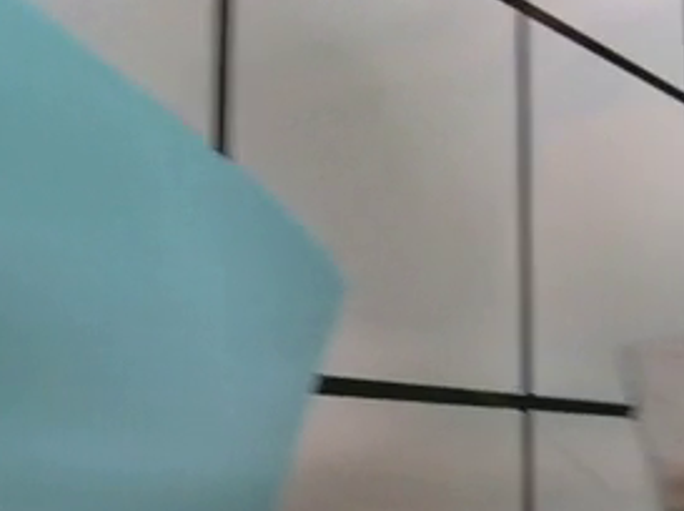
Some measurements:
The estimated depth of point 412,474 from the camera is 209 mm.
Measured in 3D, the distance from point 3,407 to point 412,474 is 97 mm.
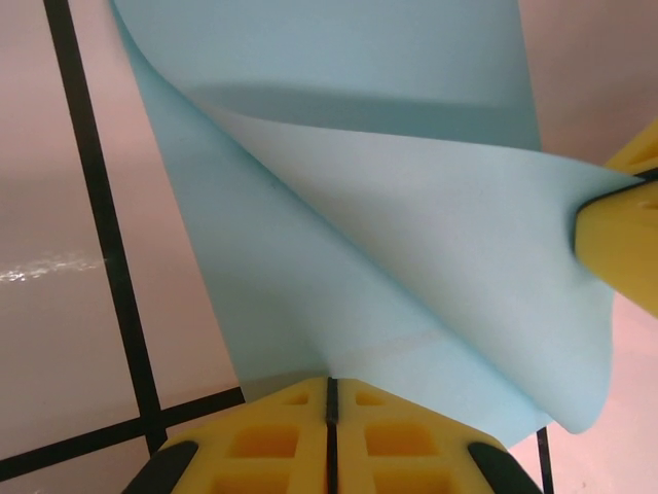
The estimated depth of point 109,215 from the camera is 79 mm.
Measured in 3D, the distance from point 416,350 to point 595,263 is 45 mm.
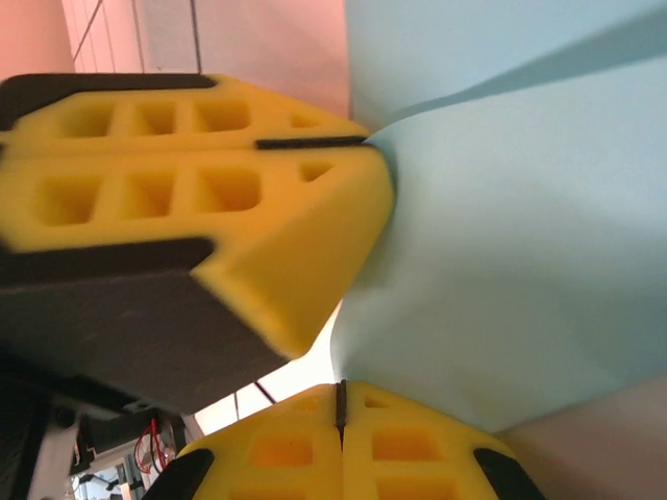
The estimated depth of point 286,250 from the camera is 61 mm.
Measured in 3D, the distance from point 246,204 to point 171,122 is 25 mm.
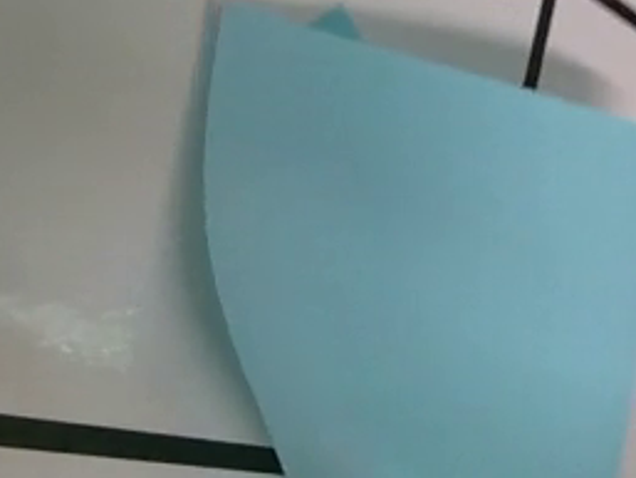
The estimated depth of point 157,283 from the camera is 141 mm.
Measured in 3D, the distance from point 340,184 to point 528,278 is 44 mm.
